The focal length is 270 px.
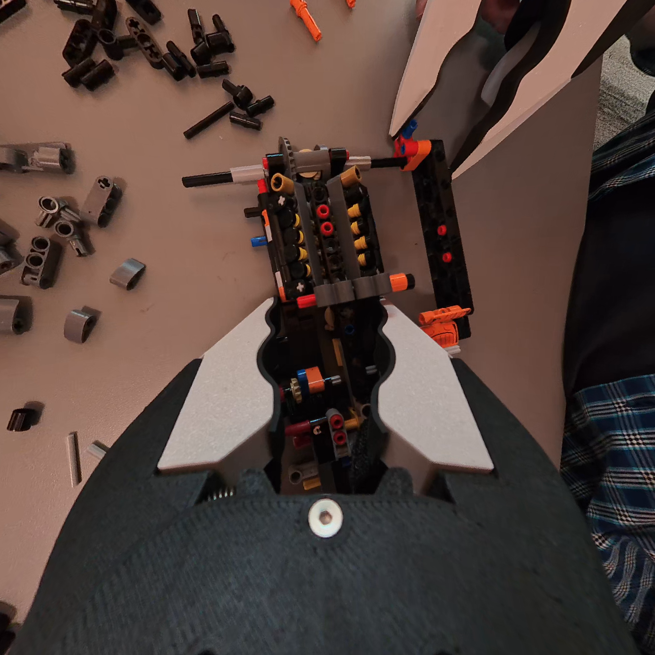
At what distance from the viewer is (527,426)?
198 millimetres

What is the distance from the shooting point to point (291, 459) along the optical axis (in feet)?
0.508

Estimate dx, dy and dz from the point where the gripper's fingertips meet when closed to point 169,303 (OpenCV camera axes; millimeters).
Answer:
(-82, 3, -9)

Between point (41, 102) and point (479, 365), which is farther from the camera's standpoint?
point (479, 365)

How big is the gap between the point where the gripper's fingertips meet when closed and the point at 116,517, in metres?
0.119

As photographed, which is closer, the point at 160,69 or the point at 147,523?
the point at 147,523

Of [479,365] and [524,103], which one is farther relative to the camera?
[479,365]

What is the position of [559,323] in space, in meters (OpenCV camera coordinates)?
(0.176, -0.003, 0.207)

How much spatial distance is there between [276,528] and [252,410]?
3.1 cm

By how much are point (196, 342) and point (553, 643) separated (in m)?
0.151

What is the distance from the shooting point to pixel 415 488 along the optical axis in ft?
0.217

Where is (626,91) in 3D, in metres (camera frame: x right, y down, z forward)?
(1.462, -1.151, 1.343)

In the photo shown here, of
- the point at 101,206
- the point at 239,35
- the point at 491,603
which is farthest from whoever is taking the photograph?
the point at 239,35

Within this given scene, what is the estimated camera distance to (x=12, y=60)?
5.05 inches

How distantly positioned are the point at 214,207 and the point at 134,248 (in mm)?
45

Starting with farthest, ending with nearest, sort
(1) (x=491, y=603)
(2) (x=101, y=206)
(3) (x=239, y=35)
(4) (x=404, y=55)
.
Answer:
(4) (x=404, y=55) → (3) (x=239, y=35) → (2) (x=101, y=206) → (1) (x=491, y=603)

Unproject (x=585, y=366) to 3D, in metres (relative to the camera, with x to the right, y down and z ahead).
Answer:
(0.195, 0.029, 0.208)

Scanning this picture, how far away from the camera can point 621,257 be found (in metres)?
0.199

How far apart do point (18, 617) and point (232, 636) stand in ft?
0.579

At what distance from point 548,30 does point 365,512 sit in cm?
21.9

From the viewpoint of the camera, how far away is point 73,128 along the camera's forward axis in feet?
0.439

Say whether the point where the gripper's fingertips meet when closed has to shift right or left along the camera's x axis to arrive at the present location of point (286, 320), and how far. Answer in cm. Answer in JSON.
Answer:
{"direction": "left", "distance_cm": 2.1}

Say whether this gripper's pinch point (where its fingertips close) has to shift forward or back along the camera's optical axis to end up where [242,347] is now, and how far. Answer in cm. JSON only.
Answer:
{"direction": "back", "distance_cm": 5.4}

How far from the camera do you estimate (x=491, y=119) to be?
15.0 cm

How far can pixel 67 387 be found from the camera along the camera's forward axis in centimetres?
13.1

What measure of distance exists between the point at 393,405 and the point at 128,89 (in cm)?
19.7

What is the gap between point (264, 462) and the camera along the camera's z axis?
0.246 ft
